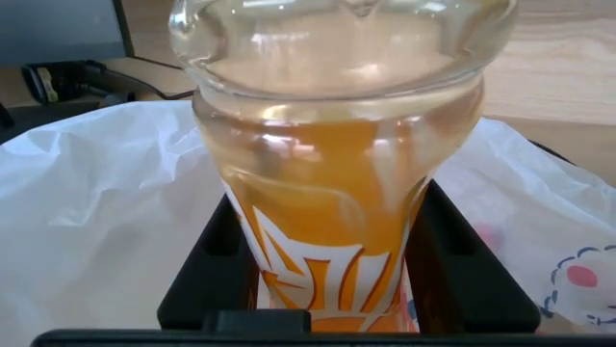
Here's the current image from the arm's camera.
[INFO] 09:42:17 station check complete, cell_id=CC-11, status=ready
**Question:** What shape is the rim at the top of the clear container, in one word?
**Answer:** Round

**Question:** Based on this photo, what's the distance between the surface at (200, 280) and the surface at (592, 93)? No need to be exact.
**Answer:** roughly 44 cm

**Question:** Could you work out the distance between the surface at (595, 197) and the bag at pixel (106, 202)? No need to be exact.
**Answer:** Best guess: 22 cm.

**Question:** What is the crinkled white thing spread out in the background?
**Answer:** A plastic bag

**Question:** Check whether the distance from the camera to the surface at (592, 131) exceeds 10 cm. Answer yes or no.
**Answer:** Yes.

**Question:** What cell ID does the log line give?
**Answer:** CC-11

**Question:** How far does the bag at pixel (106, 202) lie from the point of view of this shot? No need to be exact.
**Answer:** 12 cm or so.

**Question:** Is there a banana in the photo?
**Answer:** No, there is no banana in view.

